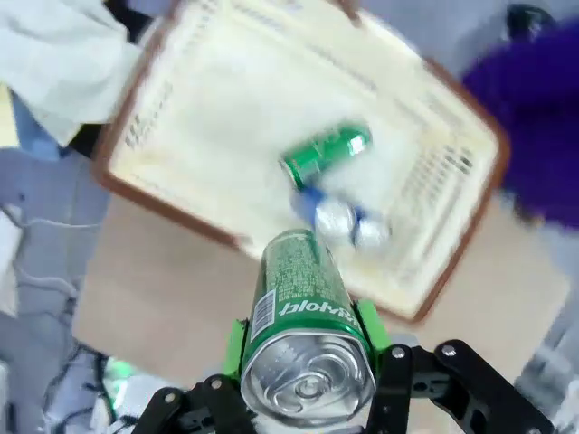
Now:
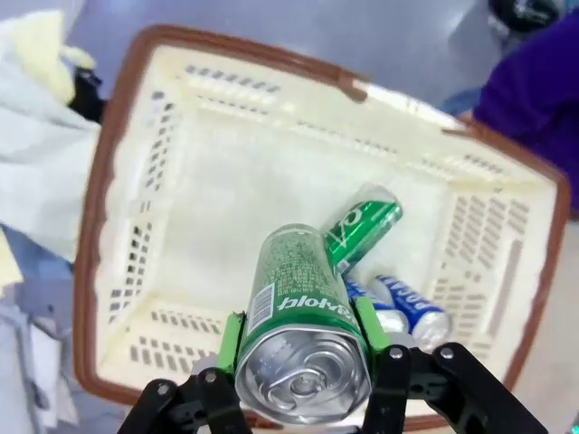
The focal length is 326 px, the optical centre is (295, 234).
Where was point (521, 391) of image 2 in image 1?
hidden
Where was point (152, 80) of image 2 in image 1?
out of view
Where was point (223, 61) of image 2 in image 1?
out of view
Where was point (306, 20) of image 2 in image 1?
out of view
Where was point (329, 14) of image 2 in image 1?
out of view
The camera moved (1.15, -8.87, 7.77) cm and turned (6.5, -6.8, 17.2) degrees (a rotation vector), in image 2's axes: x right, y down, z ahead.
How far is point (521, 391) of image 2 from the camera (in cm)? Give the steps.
Same point in image 1: hidden, so can't triangulate
Estimated depth ≈ 52.9 cm
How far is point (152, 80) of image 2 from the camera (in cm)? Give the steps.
Same point in image 1: out of view, so can't triangulate
Estimated depth ≈ 19.6 cm
